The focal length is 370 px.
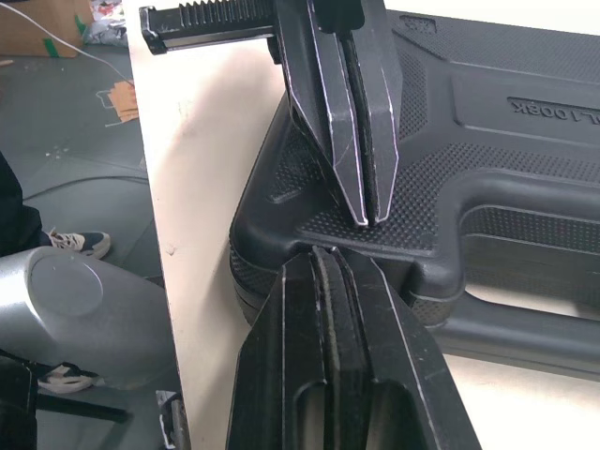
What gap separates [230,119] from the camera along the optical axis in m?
0.235

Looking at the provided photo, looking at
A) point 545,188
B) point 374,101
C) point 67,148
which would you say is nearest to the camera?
point 374,101

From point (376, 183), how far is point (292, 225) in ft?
0.083

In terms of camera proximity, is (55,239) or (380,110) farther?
(55,239)

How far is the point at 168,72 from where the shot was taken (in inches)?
10.54

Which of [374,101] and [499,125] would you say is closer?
[374,101]

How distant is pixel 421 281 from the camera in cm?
9.7

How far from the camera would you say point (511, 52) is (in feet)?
0.580

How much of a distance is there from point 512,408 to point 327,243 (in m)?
0.093

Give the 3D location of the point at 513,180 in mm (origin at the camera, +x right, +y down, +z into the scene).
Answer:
(70, -15, 120)

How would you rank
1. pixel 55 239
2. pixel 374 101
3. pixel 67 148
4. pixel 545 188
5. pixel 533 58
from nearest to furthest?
pixel 374 101, pixel 545 188, pixel 533 58, pixel 55 239, pixel 67 148

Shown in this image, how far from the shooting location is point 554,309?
0.476ft

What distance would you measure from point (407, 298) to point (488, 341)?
0.031 metres

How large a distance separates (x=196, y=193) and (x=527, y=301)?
15.9cm

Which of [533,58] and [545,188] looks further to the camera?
[533,58]

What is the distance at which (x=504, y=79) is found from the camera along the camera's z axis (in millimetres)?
161

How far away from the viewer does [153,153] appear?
0.211m

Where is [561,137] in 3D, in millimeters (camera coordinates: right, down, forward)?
(97, -33, 136)

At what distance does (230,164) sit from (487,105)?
13.0 cm

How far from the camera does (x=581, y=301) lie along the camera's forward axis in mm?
146

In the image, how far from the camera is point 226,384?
0.434 ft

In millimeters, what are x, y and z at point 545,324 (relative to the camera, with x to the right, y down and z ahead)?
(72, 29, 108)

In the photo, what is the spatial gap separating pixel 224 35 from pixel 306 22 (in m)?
0.036
